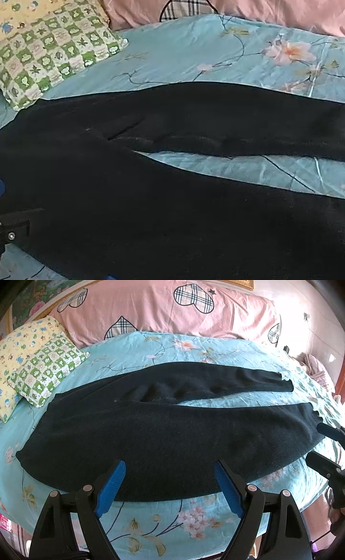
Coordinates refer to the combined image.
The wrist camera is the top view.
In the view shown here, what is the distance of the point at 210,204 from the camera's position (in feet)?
0.72

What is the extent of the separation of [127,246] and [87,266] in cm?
3.7

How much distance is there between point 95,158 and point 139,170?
2.77 inches

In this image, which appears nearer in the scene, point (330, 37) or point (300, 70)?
point (300, 70)

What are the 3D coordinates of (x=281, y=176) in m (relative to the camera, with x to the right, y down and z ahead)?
(0.092, 0.031, 0.236)

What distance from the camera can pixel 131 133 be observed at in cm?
37.1

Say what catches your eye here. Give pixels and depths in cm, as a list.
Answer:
- pants (245, 238): 18.0 cm

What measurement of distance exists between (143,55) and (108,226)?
0.52m

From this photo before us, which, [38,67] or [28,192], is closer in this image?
[28,192]

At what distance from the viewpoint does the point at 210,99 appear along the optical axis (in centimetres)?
38.4

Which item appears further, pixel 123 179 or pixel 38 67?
pixel 38 67

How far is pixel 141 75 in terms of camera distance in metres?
0.57

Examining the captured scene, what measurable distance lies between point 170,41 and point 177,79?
0.22 m

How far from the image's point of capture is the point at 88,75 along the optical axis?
2.181 feet

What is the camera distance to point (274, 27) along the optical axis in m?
0.61

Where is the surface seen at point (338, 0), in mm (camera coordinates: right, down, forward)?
(338, -329, 522)

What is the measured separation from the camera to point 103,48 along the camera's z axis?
2.442 ft

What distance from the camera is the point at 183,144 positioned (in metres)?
0.33
